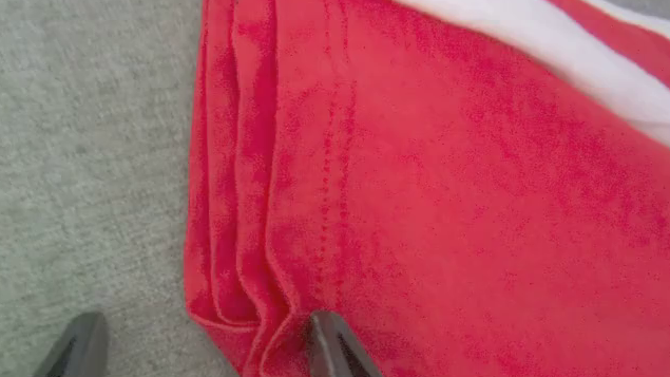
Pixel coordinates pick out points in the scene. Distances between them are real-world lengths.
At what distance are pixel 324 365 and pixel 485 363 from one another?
52mm

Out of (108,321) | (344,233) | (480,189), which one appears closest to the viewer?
(108,321)

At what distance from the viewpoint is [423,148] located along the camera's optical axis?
0.136m

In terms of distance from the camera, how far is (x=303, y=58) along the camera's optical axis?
0.126m

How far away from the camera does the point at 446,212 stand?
13.4 centimetres

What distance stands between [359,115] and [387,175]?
16 mm

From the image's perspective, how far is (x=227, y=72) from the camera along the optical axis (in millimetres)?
121

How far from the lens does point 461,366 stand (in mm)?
121

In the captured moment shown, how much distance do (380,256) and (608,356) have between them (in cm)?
6.1

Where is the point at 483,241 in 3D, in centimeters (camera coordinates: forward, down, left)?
(13.6, 1.3, -3.5)

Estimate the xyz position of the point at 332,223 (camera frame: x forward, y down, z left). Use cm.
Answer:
(11.7, 0.8, 0.1)

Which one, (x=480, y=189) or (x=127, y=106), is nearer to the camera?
(x=127, y=106)

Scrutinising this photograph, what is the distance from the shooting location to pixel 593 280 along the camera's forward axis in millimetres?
144

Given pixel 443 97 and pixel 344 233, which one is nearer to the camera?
pixel 344 233

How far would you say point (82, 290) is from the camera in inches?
3.63

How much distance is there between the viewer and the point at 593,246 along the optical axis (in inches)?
5.58

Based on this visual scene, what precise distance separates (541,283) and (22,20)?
136 mm

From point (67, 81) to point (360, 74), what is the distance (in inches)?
2.66

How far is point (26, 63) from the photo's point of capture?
10.3 centimetres

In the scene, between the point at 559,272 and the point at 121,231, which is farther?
the point at 559,272

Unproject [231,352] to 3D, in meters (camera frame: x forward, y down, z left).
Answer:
(0.099, 0.032, 0.020)

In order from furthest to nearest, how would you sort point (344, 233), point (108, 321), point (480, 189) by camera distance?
point (480, 189)
point (344, 233)
point (108, 321)

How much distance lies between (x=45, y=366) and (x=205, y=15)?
8.8 cm
